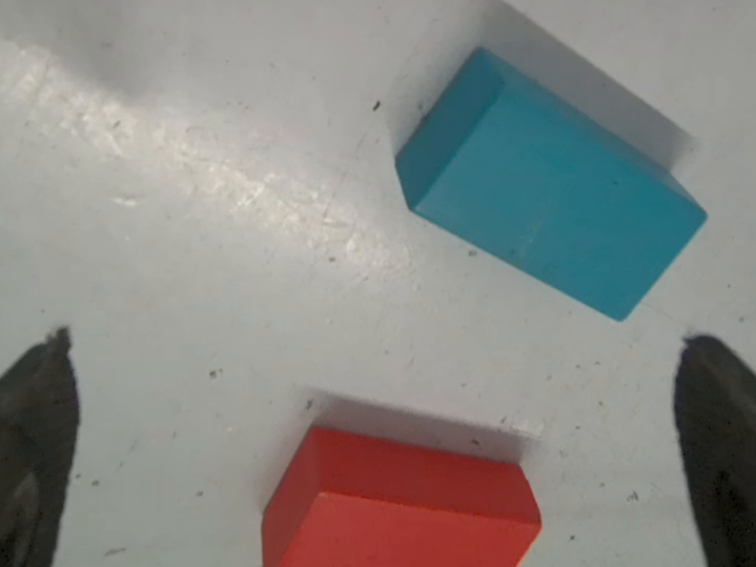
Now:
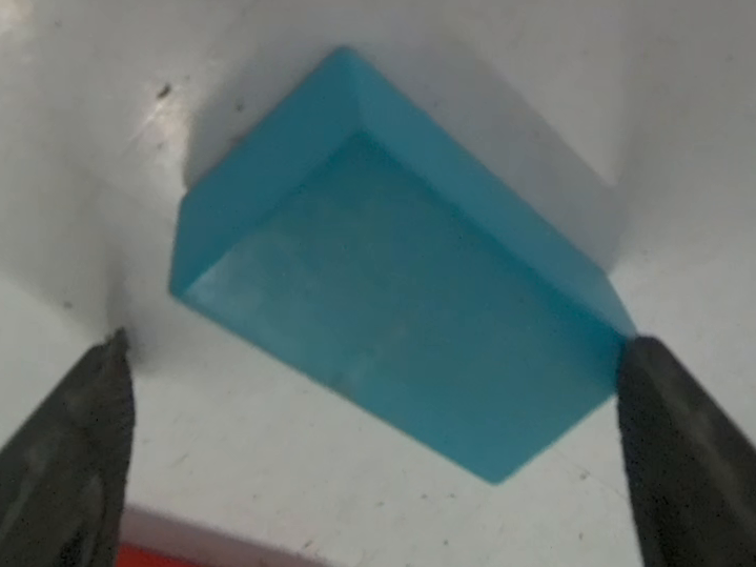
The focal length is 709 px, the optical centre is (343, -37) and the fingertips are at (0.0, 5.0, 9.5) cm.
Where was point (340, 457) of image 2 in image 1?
[517, 339]
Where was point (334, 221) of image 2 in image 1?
[494, 150]
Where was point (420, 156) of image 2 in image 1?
[536, 104]
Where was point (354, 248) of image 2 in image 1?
[508, 165]
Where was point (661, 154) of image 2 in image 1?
[689, 82]
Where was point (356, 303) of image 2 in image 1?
[514, 201]
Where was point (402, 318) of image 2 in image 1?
[548, 205]
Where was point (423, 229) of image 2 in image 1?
[546, 147]
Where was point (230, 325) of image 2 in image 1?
[446, 226]
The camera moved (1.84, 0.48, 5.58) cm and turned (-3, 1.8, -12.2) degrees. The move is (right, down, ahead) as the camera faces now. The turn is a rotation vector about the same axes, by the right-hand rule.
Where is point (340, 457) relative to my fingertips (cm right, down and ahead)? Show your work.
Match in image 1: (517, 339)
Lens distortion: small
With the camera's turn undone = (517, 339) rotated by (3, -1.8, 12.2) degrees = (413, 316)
Disparity in y = 316 - 457 = -141 px
Pixels from centre = 316 - (-37) = 353 px
Depth = (focal length * move down - pixels from centre * move ahead) / disparity = (709 * 0.48 - 353 * 5.58) / (-141) = (340.32 - 1969.74) / (-141) = -1629.42 / (-141) = 11.6 cm
Right of the camera ~ -0.1 cm
Down from the camera ~ 7.6 cm
From the fingertips = (right, down, depth) - fingertips = (-0.1, 7.6, 11.6) - (0.0, 5.0, 9.5) = (-0.1, 2.6, 2.1) cm
Is that point where the fingertips would close? no
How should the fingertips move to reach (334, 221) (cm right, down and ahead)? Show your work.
Match in image 1: (494, 150)
Lens distortion: small
With the camera's turn undone = (494, 150) rotated by (3, -1.8, 12.2) degrees = (431, 135)
Disparity in x = 431 - 334 = 97 px
Pixels from centre = 431 - 343 = 88 px
Depth = (focal length * move right - pixels from centre * move ahead) / disparity = (709 * 1.84 - 88 * 5.58) / 97 = (1304.56 - 491.04) / 97 = 813.52 / 97 = 8.4 cm
Right of the camera ~ -0.1 cm
Down from the camera ~ 2.8 cm
From the fingertips = (right, down, depth) - fingertips = (-0.1, 2.8, 8.4) - (0.0, 5.0, 9.5) = (-0.1, -2.2, -1.1) cm
Is that point where the fingertips would close? no
